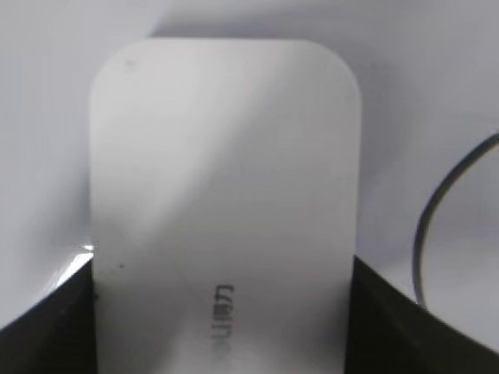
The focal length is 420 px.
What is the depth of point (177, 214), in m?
0.10
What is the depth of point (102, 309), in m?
0.10
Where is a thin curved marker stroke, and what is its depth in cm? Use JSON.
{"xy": [423, 224], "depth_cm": 14.7}
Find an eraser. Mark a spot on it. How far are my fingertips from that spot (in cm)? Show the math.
Where the fingertips would meet: pixel (220, 280), depth ≈ 12.1 cm
Eraser: pixel (223, 190), depth ≈ 9.8 cm
Forward = object depth - fingertip depth = 9.8 - 12.1 = -2.3 cm
Right of the fingertips ≈ 0.1 cm
Down from the fingertips ≈ -2.6 cm
Straight-line distance = √(forward² + right² + down²) = √((-2.3)² + 0.1² + (-2.6)²) = 3.5 cm
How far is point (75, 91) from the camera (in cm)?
13.3
